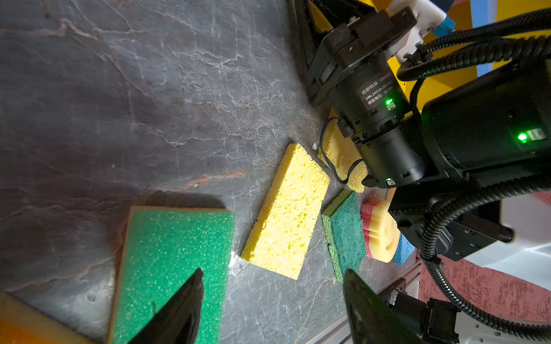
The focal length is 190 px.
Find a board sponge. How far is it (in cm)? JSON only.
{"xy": [178, 240], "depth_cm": 12.6}
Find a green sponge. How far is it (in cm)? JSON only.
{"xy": [341, 219], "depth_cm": 26.5}
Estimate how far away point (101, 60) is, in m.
0.11
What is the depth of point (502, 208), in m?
0.17
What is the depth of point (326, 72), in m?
0.16
